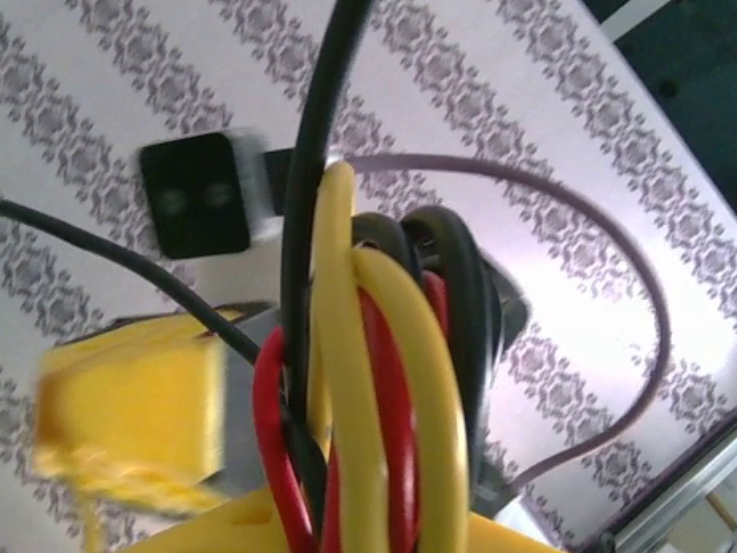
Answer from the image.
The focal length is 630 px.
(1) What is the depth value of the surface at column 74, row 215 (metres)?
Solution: 0.723 m.
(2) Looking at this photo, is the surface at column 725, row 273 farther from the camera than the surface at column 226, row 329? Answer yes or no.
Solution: yes
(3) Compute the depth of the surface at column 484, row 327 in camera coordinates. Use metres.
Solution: I'd say 0.064 m.
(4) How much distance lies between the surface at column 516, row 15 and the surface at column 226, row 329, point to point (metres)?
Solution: ~0.743 m
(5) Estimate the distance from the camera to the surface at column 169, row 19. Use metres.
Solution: That's 0.734 m.
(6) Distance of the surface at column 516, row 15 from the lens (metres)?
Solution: That's 0.786 m.
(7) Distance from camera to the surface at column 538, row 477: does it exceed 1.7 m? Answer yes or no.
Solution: no
